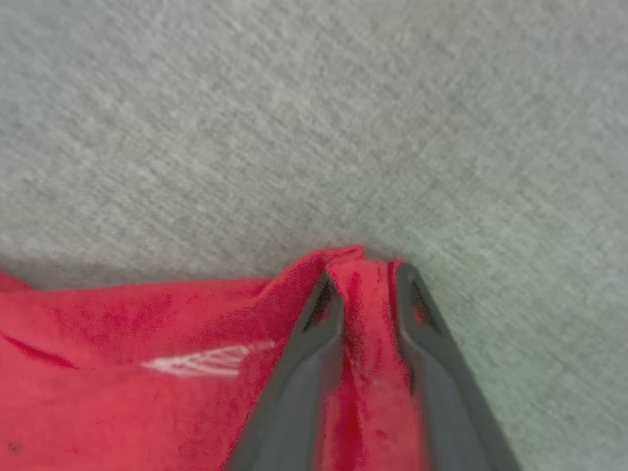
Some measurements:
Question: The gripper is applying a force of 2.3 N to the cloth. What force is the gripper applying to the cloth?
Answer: 2.3 N

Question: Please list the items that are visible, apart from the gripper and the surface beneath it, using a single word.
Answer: Fabric

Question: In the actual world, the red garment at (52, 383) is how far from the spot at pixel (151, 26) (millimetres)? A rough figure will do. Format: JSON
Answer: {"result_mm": 82}

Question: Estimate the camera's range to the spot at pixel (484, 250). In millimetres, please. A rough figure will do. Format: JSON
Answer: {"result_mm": 90}

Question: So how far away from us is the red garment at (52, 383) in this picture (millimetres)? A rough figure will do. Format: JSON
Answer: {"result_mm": 96}

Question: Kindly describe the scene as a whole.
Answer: A piece of red fabric with a white mark lies on a plain, finely textured grey surface. Two dark gripper fingers reach in from the bottom of the view, with a bunched fold of the fabric between them.

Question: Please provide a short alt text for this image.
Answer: A dark two-fingered gripper pinches a fold of red cloth above a grey surface.

